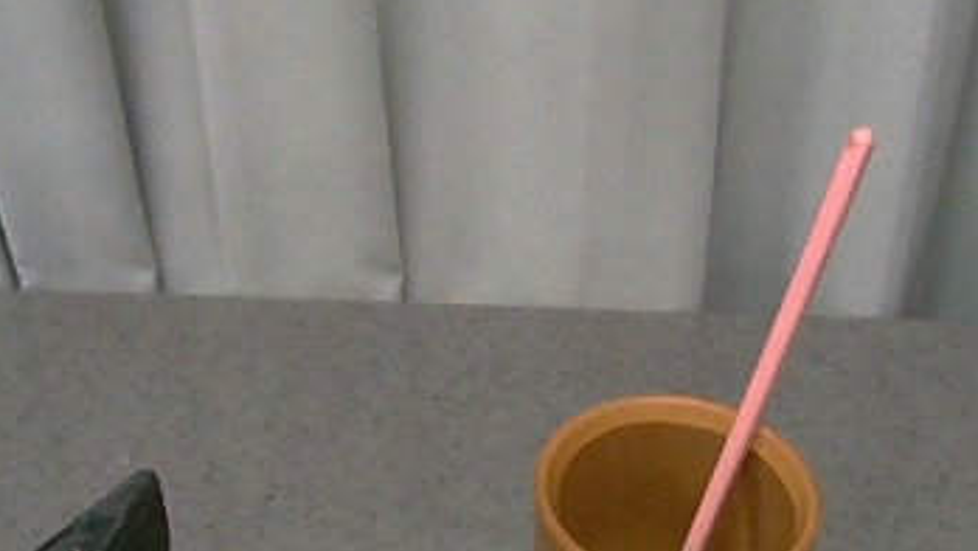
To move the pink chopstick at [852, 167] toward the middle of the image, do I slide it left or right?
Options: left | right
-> left
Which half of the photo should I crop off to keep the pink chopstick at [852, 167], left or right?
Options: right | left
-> left
